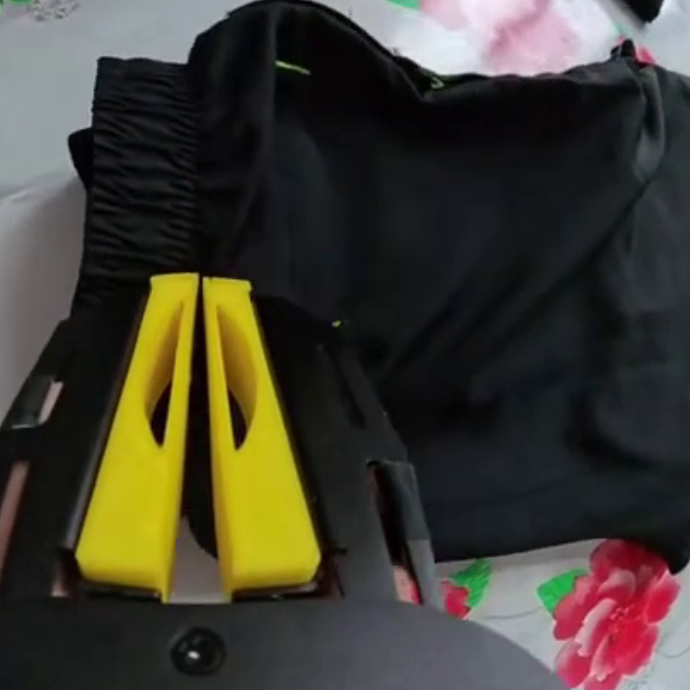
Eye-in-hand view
- How much farther away does the spot at pixel x=569, y=610 sit than the spot at pixel x=2, y=106, in inches? Roughly is fine.
= 4
- Looking at this photo, would you say the spot at pixel x=556, y=60 is nearer to the camera than the spot at pixel x=99, y=5?
= No.
- Give me the depth of the spot at pixel x=511, y=573. I need it in inches. Roughly is fine.
= 11
